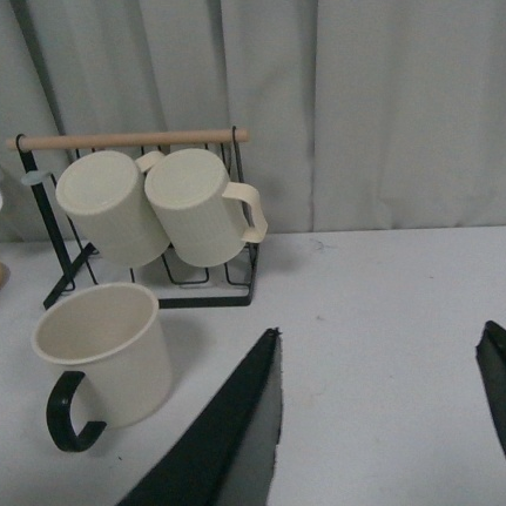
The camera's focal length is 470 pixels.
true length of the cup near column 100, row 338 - 11.5 cm
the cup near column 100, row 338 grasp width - 8.1 cm
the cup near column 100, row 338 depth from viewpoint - 41.6 cm
